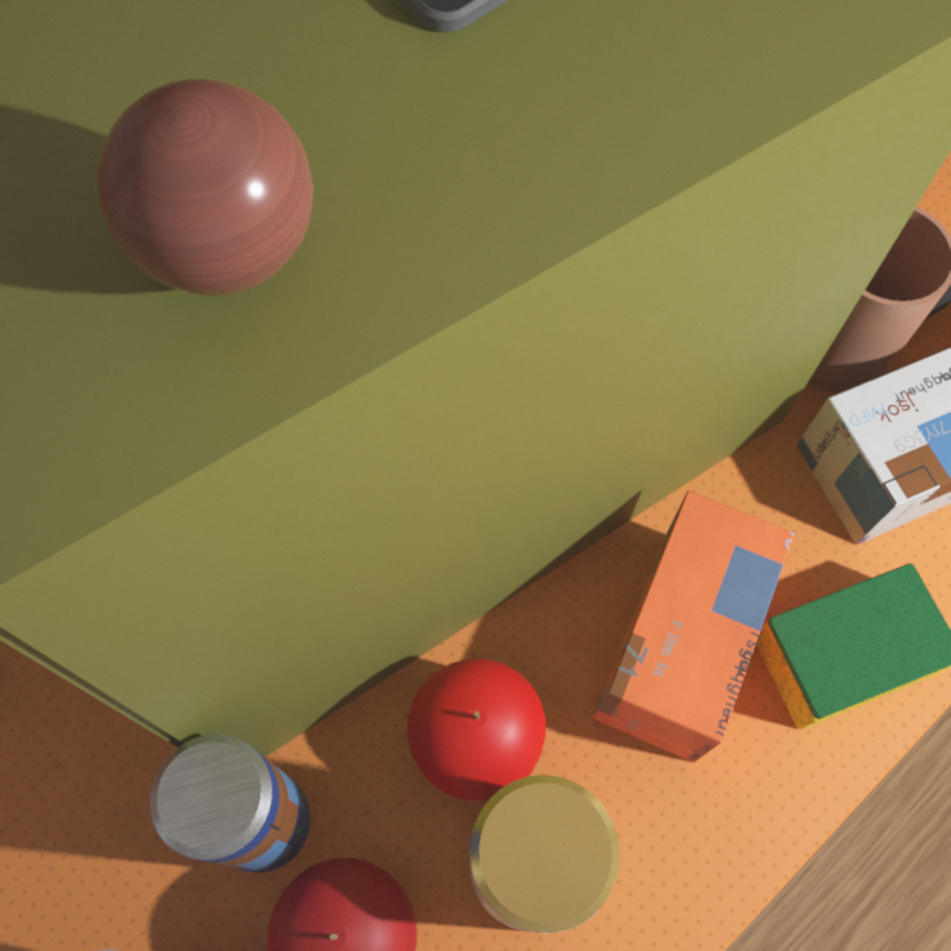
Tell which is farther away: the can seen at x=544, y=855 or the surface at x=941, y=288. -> The surface at x=941, y=288
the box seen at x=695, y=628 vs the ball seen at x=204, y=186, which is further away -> The box
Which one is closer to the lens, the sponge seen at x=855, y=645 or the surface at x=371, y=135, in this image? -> The surface at x=371, y=135
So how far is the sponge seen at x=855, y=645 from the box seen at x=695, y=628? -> Roughly 0.099 meters
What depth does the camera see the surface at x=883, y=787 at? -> Roughly 1.503 meters
